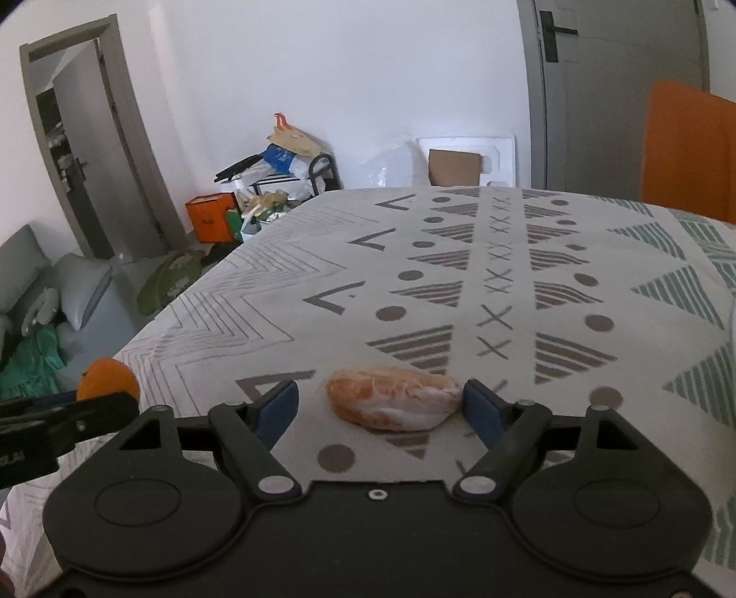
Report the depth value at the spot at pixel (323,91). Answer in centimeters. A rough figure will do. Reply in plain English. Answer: The distance from the camera to the spot at pixel (323,91) is 151 cm.
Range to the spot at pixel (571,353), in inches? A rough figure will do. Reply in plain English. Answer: The depth of the spot at pixel (571,353) is 7 in.
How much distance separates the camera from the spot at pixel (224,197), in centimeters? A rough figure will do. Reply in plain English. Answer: The z-distance from the camera to the spot at pixel (224,197) is 202 cm.
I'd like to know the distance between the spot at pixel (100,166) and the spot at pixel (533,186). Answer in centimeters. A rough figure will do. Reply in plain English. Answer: A string stretched from the spot at pixel (100,166) to the spot at pixel (533,186) would measure 304 cm.
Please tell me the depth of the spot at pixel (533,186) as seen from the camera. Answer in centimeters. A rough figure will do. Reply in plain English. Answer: The spot at pixel (533,186) appears at a camera distance of 141 cm.
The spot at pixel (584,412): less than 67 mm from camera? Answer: Nope
